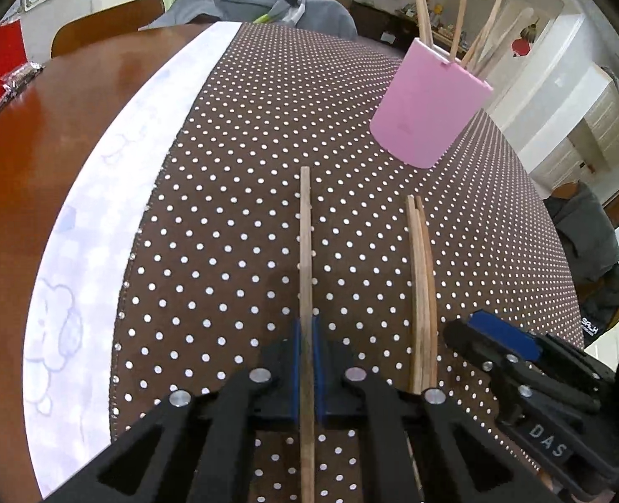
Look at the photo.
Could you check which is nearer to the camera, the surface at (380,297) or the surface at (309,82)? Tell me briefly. The surface at (380,297) is the nearer one.
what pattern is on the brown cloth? small white polka dots
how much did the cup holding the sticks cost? i can't tell the cup's price from a photo.
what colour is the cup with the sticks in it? the cup is pink.
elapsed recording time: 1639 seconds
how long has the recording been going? it's been going for 1639 seconds.
